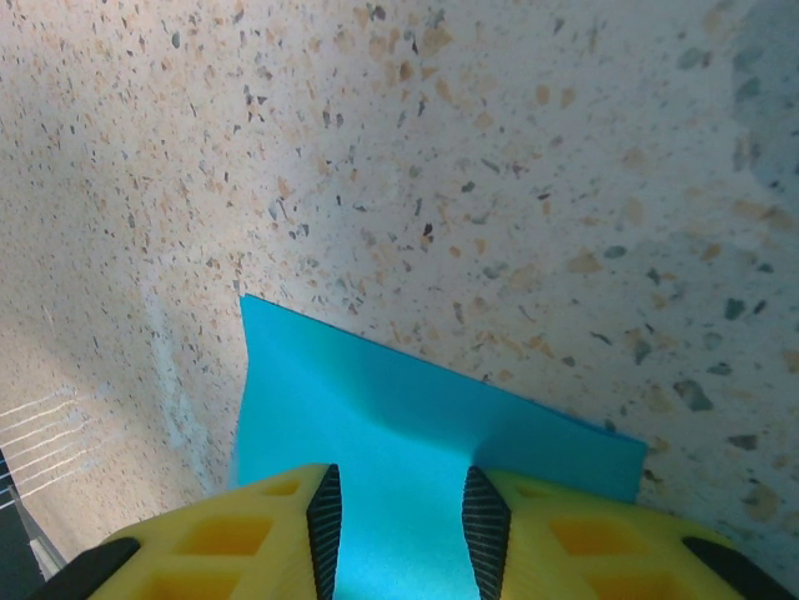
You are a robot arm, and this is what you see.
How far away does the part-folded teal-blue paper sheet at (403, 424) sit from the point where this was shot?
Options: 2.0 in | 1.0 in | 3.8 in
3.8 in
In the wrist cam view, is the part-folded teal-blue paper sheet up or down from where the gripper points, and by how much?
up: 0.3 in
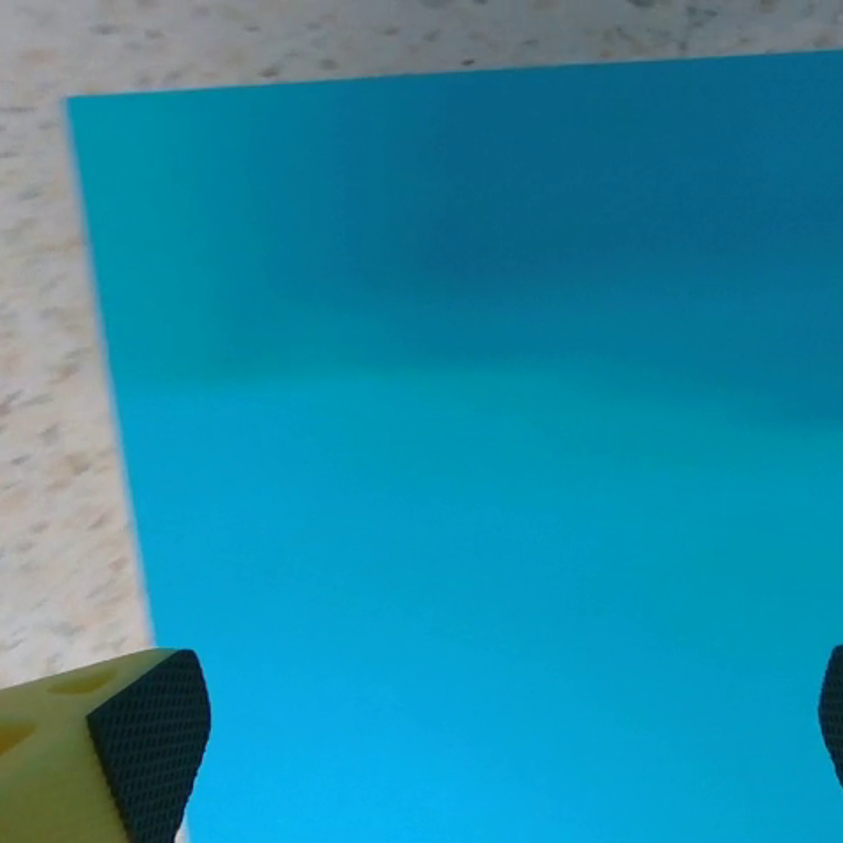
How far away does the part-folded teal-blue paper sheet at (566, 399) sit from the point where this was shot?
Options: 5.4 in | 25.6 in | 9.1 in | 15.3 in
5.4 in
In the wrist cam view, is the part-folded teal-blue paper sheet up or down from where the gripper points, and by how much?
up: 0.6 in
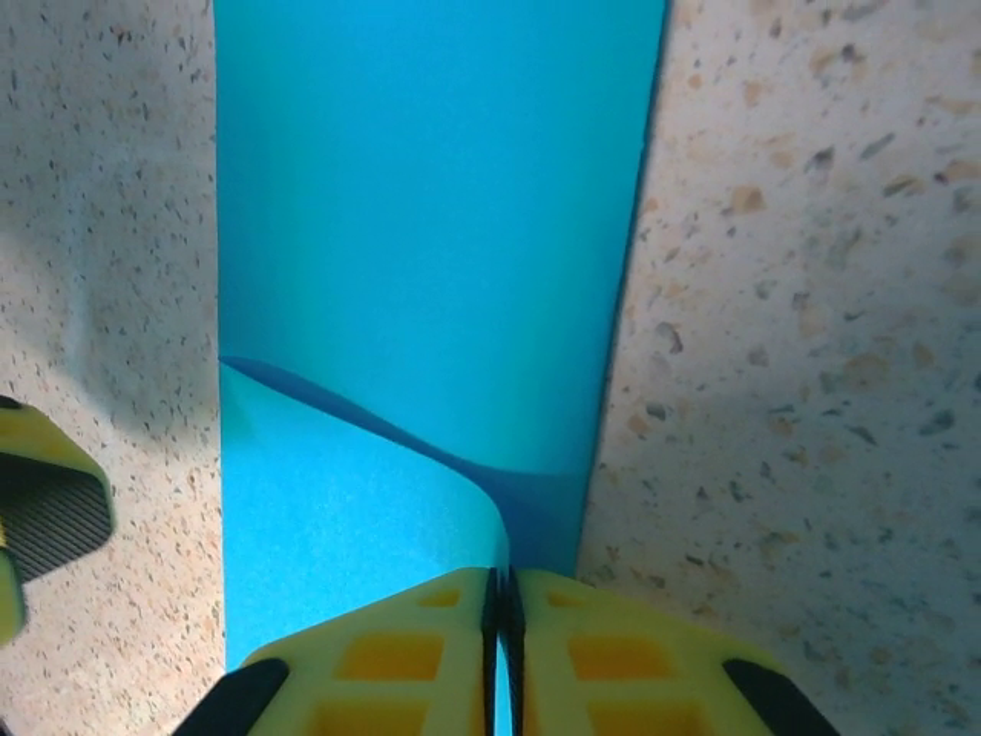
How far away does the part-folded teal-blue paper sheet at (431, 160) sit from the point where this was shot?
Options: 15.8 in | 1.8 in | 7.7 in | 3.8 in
3.8 in
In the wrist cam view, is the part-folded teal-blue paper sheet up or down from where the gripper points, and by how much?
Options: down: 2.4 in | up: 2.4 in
up: 2.4 in
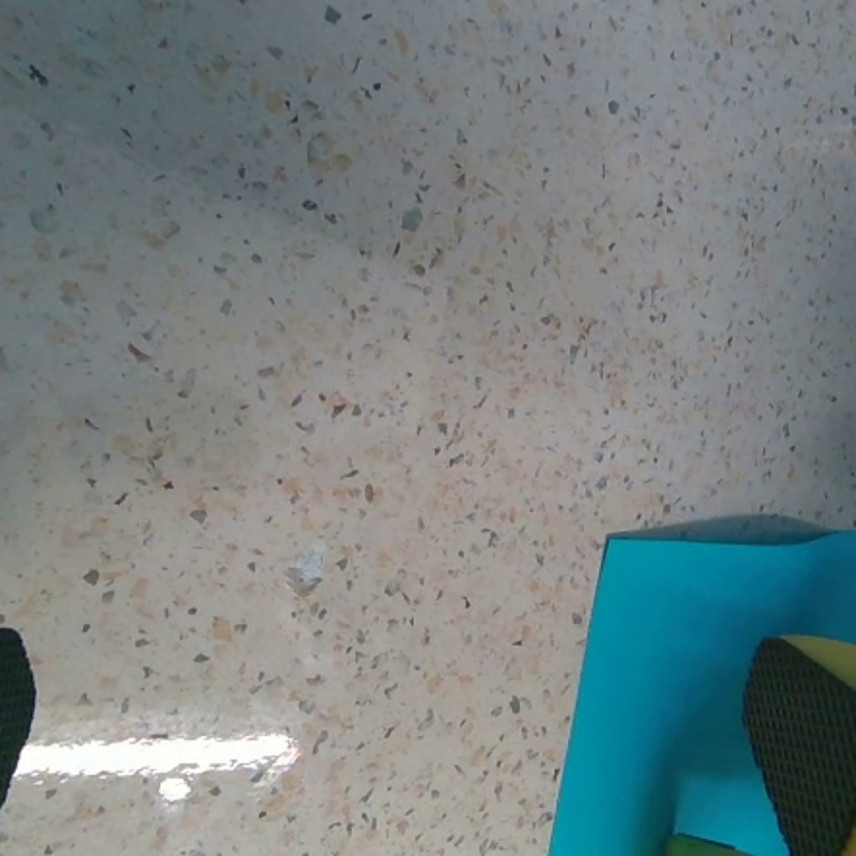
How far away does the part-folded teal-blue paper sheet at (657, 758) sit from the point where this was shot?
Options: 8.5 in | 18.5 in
8.5 in
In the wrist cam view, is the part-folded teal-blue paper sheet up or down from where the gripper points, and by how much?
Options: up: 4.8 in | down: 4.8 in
down: 4.8 in
